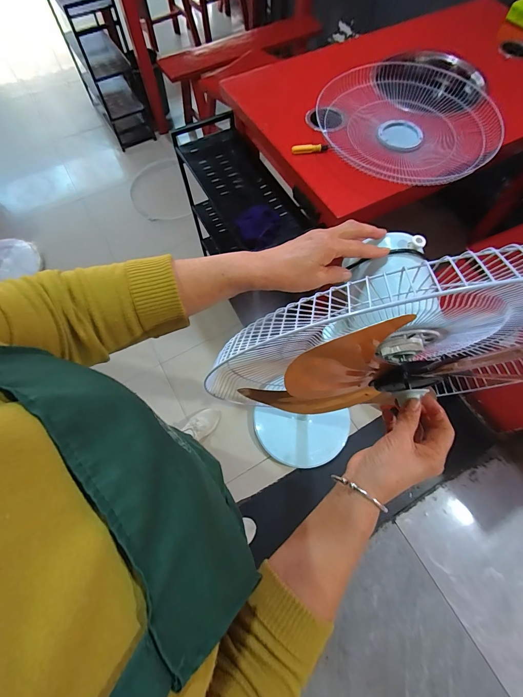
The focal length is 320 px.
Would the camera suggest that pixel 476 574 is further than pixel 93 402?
Yes

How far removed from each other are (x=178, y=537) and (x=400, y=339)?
0.32 metres

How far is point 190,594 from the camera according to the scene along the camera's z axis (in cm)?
19.1

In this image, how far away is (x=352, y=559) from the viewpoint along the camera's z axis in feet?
0.97

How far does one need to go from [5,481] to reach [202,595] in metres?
0.13

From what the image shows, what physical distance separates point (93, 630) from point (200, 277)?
0.911 ft

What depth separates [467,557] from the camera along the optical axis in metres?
1.12

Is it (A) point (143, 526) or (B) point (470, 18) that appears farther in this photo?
(B) point (470, 18)

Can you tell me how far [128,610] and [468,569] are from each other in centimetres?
138.0

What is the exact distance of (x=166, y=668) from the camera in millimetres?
162

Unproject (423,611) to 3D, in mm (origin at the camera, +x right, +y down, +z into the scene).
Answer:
(538, 871, 1046)

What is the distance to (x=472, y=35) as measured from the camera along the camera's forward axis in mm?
1256

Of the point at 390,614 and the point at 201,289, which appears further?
the point at 390,614

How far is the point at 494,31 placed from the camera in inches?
48.95

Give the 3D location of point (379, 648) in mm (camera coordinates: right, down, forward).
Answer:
(371, 940, 990)

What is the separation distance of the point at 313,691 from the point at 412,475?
3.884 ft

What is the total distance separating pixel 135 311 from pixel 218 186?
32.68 inches

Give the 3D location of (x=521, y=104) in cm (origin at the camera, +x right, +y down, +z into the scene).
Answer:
(100.9, -94.7, 122.3)

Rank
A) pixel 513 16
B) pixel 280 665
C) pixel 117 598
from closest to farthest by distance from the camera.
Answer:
1. pixel 117 598
2. pixel 280 665
3. pixel 513 16

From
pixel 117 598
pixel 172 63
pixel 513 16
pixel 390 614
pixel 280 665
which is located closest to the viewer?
pixel 117 598

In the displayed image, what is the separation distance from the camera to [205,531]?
22.4cm

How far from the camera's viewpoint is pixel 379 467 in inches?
13.01

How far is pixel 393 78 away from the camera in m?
1.02
